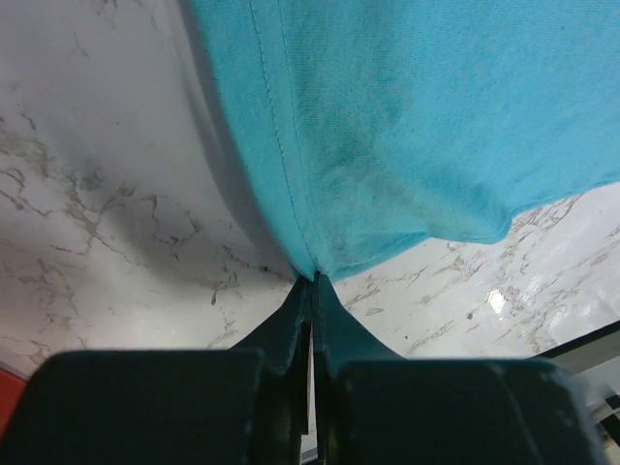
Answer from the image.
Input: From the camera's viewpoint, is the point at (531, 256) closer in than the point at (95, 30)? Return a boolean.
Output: false
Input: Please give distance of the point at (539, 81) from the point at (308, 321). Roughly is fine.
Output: about 102mm
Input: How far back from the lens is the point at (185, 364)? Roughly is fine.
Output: about 33mm
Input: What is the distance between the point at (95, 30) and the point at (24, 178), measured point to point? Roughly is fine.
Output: about 41mm
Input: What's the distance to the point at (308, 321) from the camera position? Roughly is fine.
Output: about 97mm
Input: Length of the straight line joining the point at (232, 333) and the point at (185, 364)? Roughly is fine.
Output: about 141mm
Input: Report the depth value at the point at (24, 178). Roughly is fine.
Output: about 90mm
